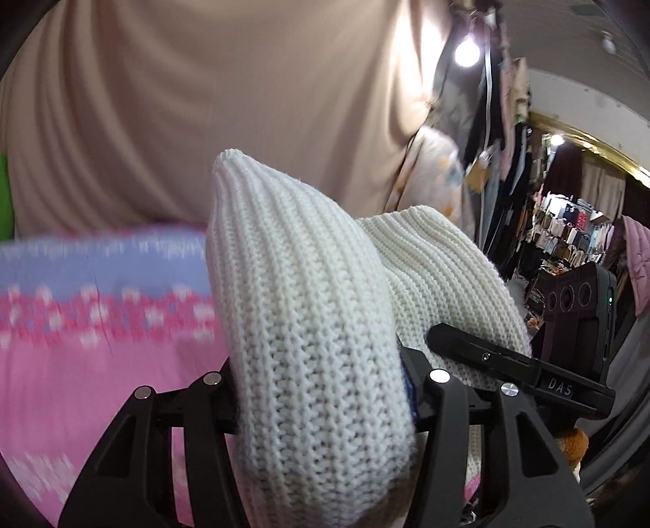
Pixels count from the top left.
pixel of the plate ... not in the image
camera depth of pixel column 213, row 148 ... 46.6 cm
pixel of the beige curtain ... column 203, row 101
